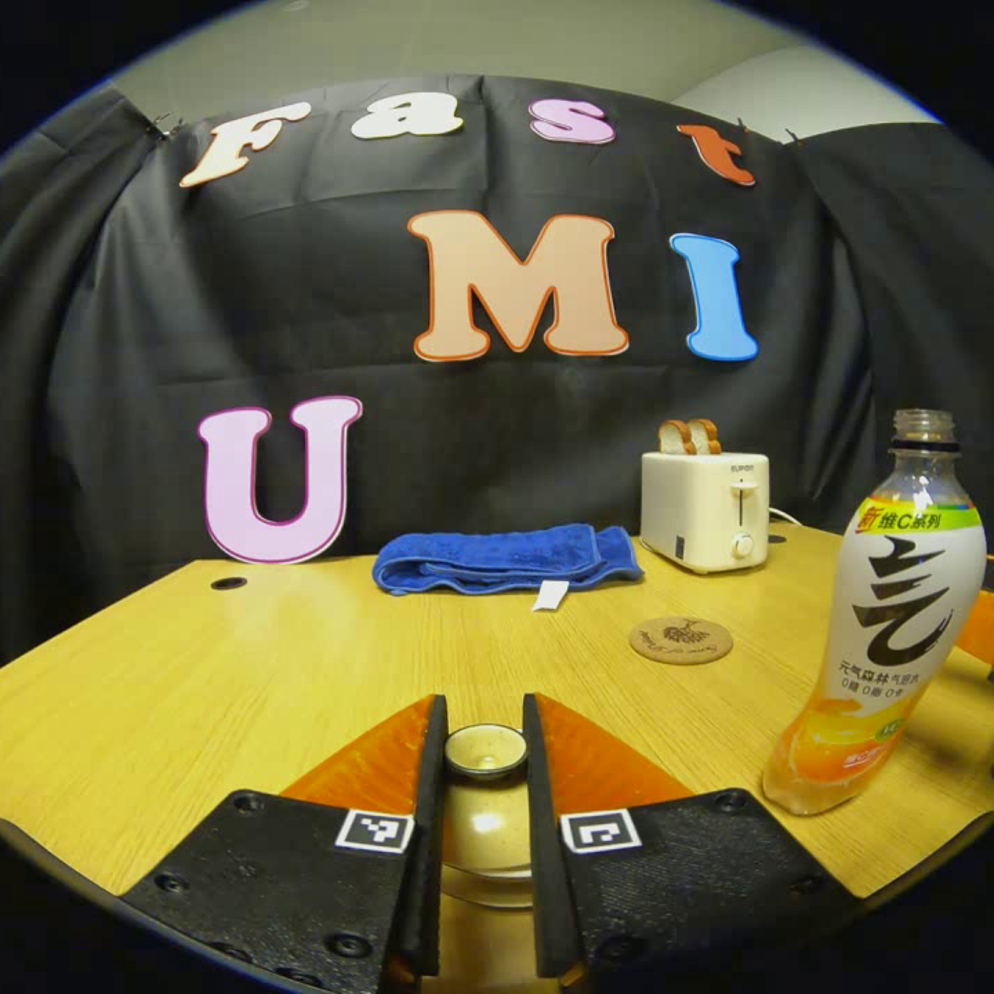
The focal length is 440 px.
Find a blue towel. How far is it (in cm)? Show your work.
Location: (479, 563)
Edge pixels: (372, 568), (633, 553)
Size in the image = sqrt((633 - 372)^2 + (568 - 553)^2) = 261 px
Actual size ≈ 34.2 cm
Depth = focal length * actual size / size in the image = 440 * 34.2 / 261 = 57.7 cm
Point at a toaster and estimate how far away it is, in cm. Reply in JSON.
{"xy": [706, 492], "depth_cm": 47.3}
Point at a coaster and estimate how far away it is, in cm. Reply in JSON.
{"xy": [675, 639], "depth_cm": 32.3}
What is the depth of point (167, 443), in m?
0.62
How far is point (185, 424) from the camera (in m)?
0.62
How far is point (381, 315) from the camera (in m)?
0.64
